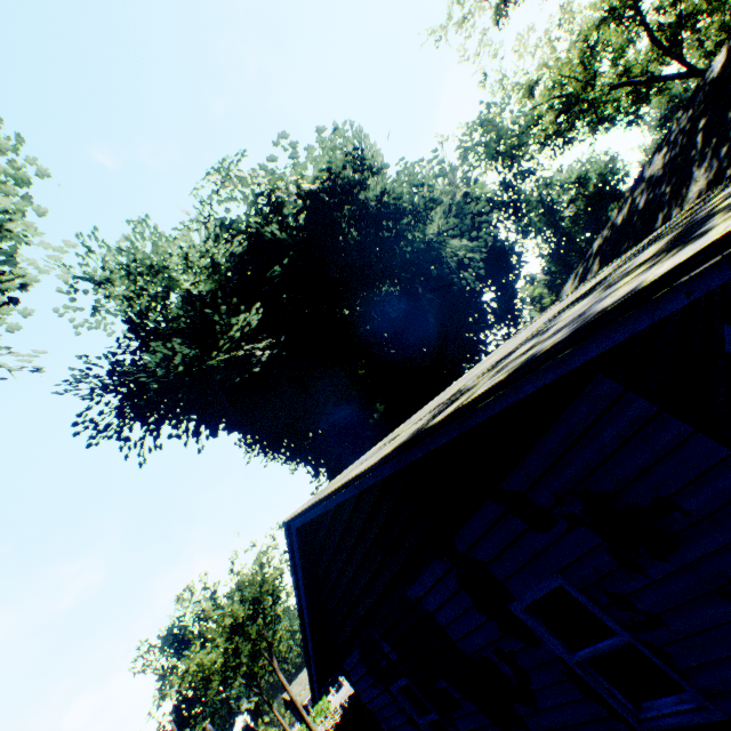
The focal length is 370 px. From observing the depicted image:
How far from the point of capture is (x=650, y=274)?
7.27ft

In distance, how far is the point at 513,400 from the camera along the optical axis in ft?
9.31

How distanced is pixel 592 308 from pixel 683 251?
0.71 meters

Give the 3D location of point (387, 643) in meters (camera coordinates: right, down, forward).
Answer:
(0.42, 5.24, 6.89)

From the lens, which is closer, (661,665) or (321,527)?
(661,665)

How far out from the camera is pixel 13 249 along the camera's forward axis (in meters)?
7.82

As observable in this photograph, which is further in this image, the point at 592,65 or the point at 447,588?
the point at 592,65

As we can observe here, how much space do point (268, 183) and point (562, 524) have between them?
21.1 metres

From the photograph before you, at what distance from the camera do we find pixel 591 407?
117 inches

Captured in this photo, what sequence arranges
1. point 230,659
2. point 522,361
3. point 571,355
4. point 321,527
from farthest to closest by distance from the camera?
point 230,659 → point 321,527 → point 522,361 → point 571,355

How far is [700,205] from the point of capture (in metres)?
5.64

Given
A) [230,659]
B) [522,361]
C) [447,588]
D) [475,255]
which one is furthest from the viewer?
[230,659]

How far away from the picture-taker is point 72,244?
9.26m

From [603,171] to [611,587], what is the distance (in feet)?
328

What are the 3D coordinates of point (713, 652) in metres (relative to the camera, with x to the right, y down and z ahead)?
(2.90, 2.39, 3.05)

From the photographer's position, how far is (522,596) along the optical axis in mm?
4203

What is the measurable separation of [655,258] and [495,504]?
2757 millimetres

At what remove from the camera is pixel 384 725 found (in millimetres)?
8508

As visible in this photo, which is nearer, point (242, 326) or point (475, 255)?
point (242, 326)

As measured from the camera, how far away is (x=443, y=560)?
16.1ft

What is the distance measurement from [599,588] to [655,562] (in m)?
0.69

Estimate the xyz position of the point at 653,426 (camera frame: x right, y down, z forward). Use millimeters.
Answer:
(2164, 458, 2742)

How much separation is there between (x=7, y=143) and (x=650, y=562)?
524 inches
